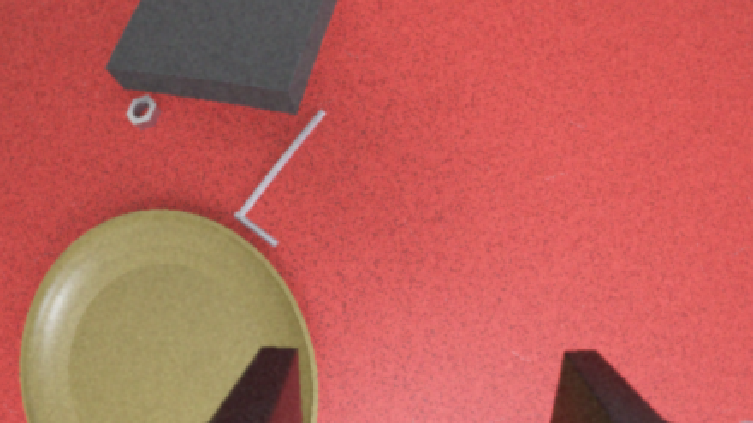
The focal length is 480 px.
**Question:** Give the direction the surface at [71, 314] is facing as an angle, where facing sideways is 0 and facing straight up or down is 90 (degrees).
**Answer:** 69

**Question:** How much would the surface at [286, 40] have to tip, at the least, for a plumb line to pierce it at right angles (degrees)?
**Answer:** 0

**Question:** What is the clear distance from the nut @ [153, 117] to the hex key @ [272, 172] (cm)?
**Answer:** 8.8

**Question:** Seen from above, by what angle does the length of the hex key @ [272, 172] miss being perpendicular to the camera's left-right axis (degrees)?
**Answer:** 38

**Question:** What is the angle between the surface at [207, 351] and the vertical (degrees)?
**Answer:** 90

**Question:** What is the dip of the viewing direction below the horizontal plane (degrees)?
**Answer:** 74

